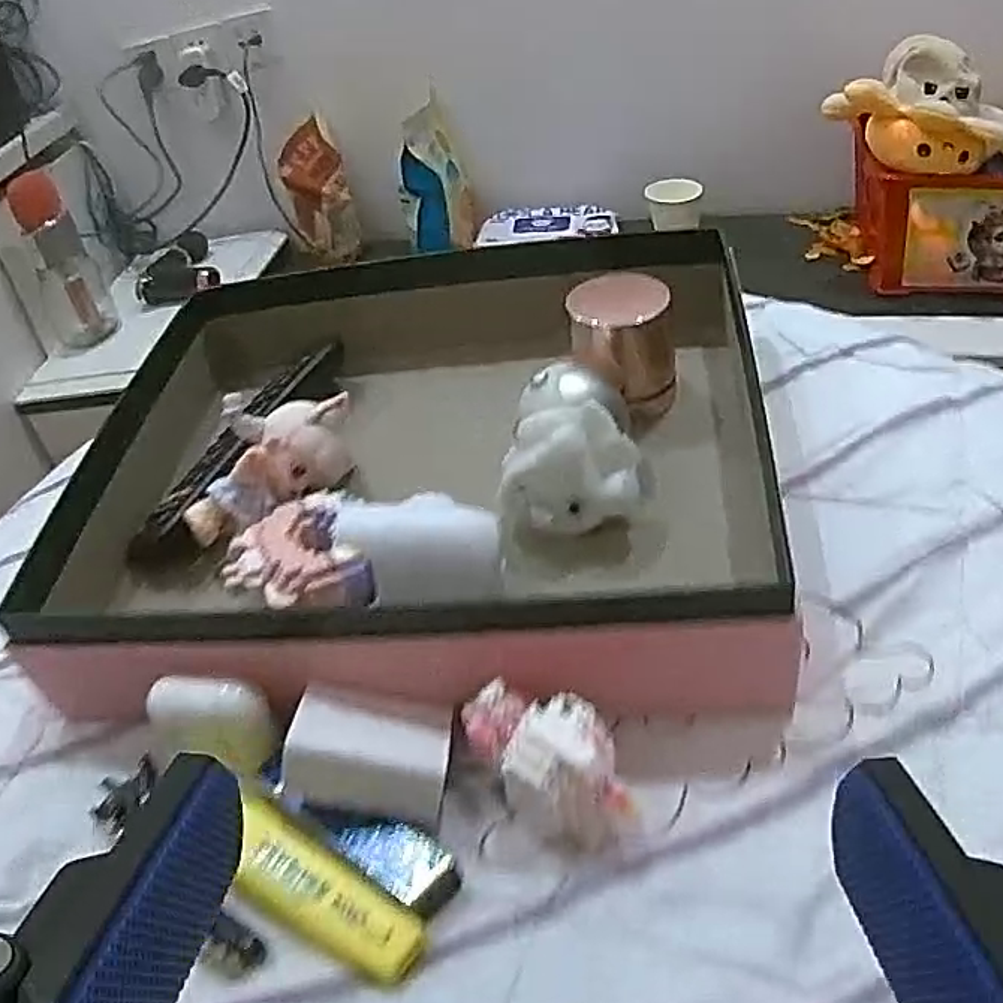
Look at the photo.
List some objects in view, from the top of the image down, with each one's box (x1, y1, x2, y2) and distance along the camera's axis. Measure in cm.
white plush toy: [882, 34, 990, 117], 84.9 cm
white paper cup: [644, 177, 704, 231], 109.7 cm
rose gold cup: [566, 272, 677, 425], 37.4 cm
pink plush doll: [184, 392, 353, 548], 36.8 cm
white plush toy: [499, 403, 642, 536], 33.3 cm
pink and white toy: [461, 680, 635, 850], 25.2 cm
small white box: [281, 687, 452, 822], 26.6 cm
yellow box: [237, 786, 427, 985], 26.3 cm

